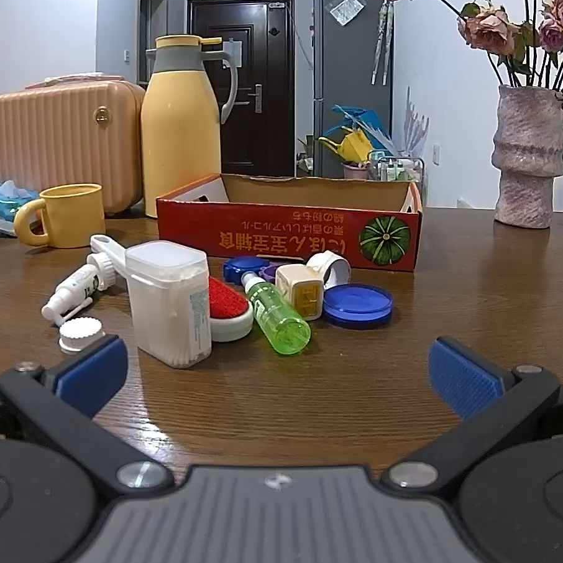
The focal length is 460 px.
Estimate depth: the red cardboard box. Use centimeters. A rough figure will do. 56
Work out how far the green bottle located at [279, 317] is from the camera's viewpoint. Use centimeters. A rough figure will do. 36
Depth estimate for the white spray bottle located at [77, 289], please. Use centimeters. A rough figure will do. 43
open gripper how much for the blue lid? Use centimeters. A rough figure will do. 7
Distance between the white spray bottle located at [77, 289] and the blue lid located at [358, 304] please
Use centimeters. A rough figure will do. 27
